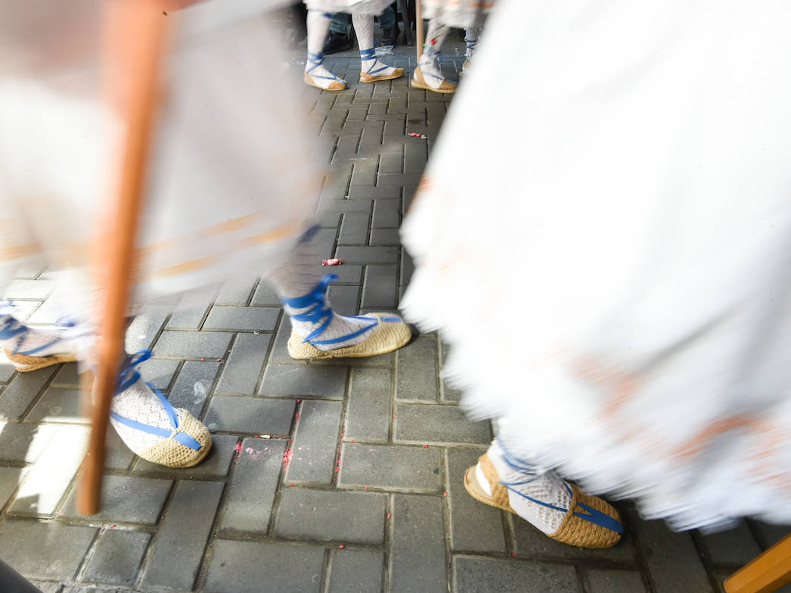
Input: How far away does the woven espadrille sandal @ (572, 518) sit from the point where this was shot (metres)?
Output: 0.902 metres
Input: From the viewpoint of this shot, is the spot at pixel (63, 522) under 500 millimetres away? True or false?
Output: false
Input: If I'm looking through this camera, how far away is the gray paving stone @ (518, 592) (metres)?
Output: 0.872 metres
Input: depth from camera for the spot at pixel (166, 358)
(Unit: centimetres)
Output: 128.9 centimetres
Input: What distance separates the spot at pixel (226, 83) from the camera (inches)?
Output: 26.6 inches
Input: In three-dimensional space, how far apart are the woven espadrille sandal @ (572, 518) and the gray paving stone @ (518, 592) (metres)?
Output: 0.136 metres
